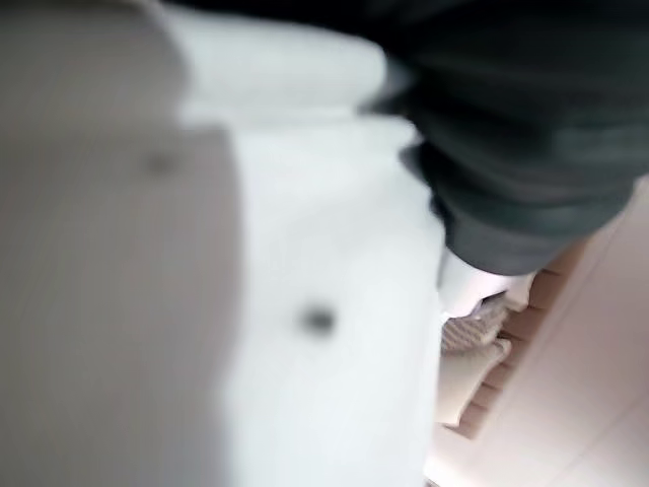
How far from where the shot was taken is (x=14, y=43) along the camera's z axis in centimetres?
9.2

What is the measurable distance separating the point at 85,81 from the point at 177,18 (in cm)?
3.6

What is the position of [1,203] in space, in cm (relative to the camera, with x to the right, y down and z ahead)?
(-10.0, -1.8, 9.5)

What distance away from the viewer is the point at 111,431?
0.366 ft

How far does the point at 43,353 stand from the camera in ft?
0.334

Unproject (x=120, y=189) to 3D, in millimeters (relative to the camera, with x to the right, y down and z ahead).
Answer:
(-74, -25, 111)

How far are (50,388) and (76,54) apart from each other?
10.7cm

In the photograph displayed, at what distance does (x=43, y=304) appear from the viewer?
102 mm

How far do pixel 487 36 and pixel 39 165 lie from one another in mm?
153

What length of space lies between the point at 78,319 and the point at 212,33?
0.104m

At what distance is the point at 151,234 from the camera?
11.7 centimetres

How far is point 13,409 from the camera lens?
0.321ft

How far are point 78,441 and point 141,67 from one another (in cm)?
12.6

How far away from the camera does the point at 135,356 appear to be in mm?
116

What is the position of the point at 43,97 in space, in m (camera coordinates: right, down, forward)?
(-0.089, -0.051, 0.098)

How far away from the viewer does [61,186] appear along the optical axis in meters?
0.103

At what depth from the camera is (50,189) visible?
3.98 inches
